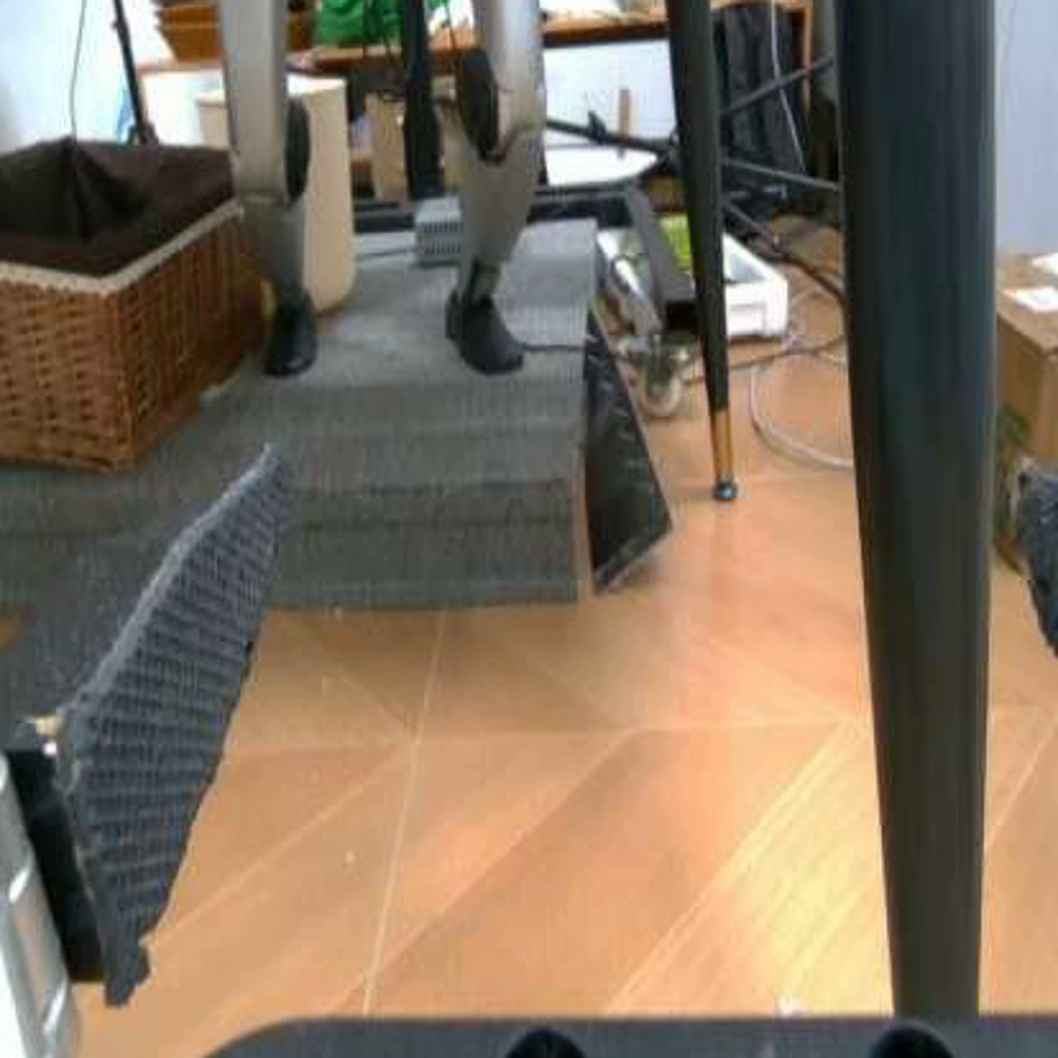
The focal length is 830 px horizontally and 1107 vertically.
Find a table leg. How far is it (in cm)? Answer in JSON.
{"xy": [911, 407], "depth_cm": 26.8}
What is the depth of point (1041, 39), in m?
1.153
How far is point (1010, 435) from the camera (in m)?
0.893
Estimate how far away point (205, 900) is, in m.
0.637
